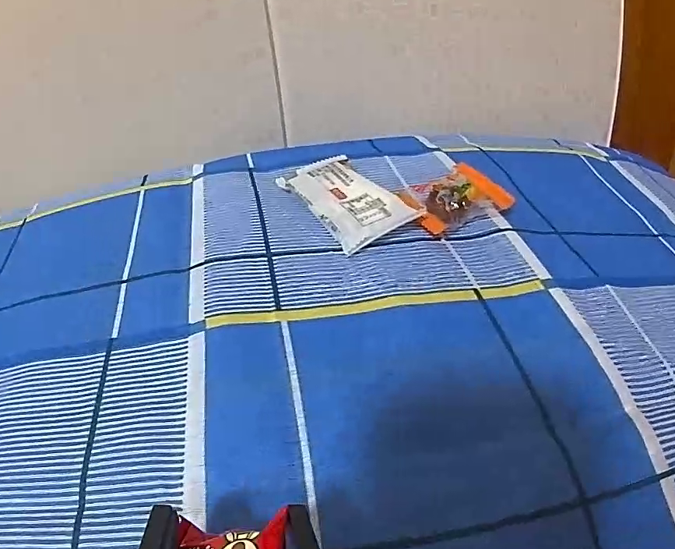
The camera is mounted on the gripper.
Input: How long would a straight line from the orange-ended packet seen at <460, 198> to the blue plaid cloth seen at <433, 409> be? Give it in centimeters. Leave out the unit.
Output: 13.5
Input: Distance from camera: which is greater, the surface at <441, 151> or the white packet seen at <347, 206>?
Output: surface at <441, 151>
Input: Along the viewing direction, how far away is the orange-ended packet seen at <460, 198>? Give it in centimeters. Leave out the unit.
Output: 26.2
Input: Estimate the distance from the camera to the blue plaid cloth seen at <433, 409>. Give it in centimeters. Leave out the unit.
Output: 16.7
